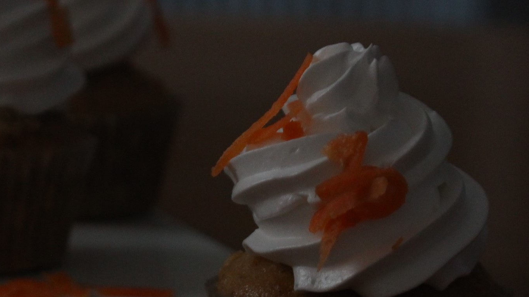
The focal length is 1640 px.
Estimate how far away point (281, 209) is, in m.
0.370
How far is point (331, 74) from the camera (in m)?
0.381
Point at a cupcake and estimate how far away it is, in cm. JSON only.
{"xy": [354, 269], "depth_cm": 35.5}
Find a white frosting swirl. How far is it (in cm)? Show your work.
Position in the image: (391, 144)
Endpoints: (297, 89), (442, 289)
Span in pixels = sqrt((442 - 297)^2 + (289 - 89)^2) = 247 px
Actual span ≈ 5.6 cm
Depth = focal length * actual span / span in pixels = 1640 * 5.6 / 247 = 37.2 cm
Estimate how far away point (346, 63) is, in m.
0.382
